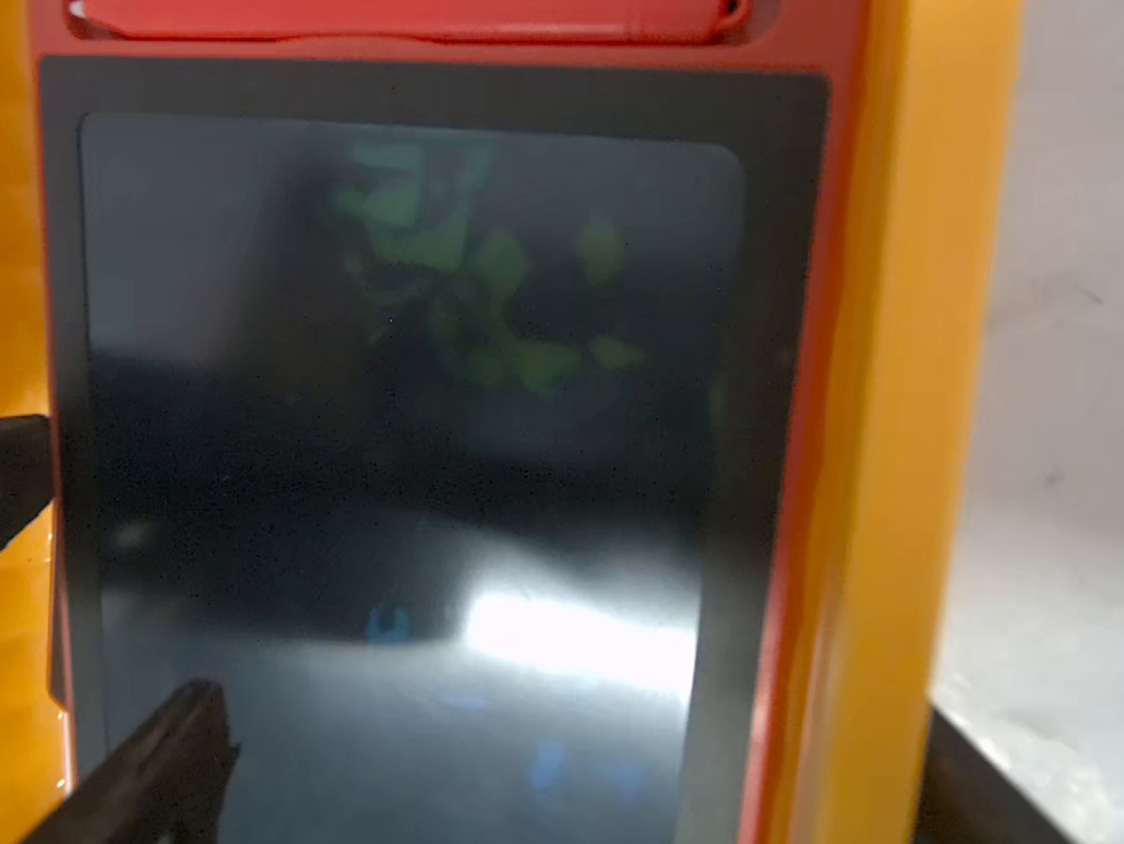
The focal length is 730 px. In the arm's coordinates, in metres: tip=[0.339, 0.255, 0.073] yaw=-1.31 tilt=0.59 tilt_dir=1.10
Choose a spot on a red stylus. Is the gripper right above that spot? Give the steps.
Red stylus: at (414, 4)
Where the gripper would land: (572, 690)
Gap right in the image ≈ -0.024 m
Gap up in the image ≈ 0.091 m
Image right, in the arm's axes = (cos(yaw), sin(yaw)) = (cos(-1.31), sin(-1.31)) = (0.258, -0.966)
Image up, in the arm's axes = (-sin(yaw), cos(yaw)) = (0.966, 0.258)
Move = gap right × image right + gap up × image up = -0.024 × (0.258, -0.966) + 0.091 × (0.966, 0.258) = (0.082, 0.047) m
Goal = tip + move = (0.339, 0.255) + (0.082, 0.047) = (0.421, 0.302) m
Length of the move = √(0.082² + 0.047²) = 0.095 m
Lined up (within 0.02 m)? 0.095 ≥ 0.02, so no
